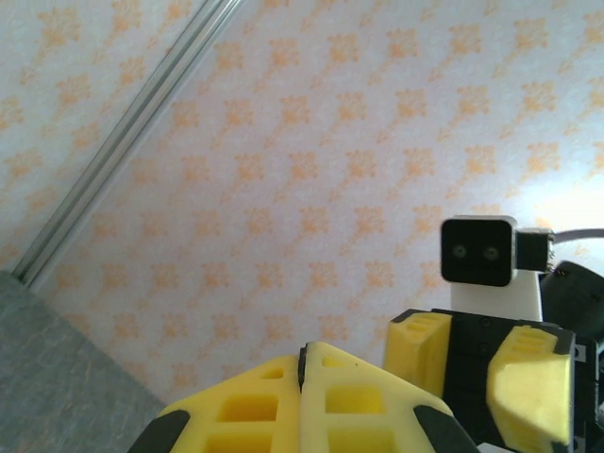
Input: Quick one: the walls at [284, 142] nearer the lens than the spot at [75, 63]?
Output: no
